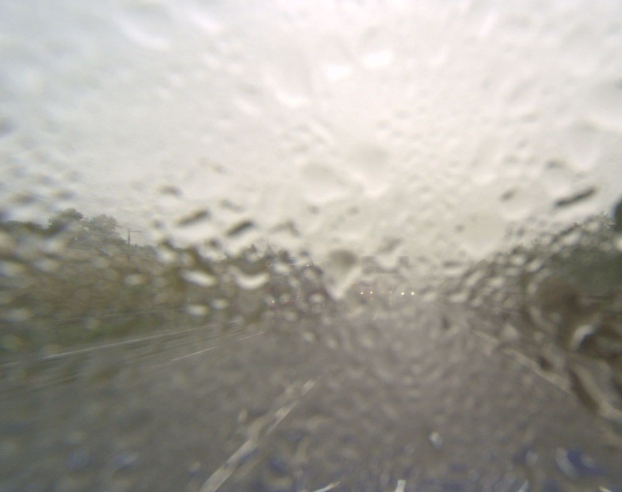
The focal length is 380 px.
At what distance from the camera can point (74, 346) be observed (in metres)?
15.7

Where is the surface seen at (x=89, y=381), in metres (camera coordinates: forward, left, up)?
(8.41, 4.13, -2.72)

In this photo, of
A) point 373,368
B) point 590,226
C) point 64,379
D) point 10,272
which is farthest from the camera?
point 590,226

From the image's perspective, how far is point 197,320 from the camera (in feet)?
77.5

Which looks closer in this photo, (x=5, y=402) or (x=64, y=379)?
(x=5, y=402)

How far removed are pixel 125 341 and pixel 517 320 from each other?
48.2 ft

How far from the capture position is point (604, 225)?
5119cm

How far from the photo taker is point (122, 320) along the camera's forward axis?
18648 mm

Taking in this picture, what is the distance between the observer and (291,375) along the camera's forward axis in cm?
747

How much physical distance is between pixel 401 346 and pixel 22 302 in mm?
17697

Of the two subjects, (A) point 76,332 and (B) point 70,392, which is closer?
(B) point 70,392

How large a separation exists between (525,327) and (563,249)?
2581 inches

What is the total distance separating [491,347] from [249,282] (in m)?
39.3

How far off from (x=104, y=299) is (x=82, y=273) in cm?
386

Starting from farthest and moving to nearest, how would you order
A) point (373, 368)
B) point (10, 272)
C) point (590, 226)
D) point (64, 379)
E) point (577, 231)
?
point (577, 231) → point (590, 226) → point (10, 272) → point (64, 379) → point (373, 368)

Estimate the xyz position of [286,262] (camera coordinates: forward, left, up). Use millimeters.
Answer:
(24876, 1129, -1143)

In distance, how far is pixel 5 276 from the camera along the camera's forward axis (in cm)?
2150

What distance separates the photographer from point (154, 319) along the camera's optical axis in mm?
20486

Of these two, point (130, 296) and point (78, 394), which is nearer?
point (78, 394)

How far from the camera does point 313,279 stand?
25.5 m

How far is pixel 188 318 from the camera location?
934 inches

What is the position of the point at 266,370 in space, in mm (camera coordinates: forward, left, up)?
(8076, 813, -2610)

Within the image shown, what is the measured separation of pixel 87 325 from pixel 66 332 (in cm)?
83
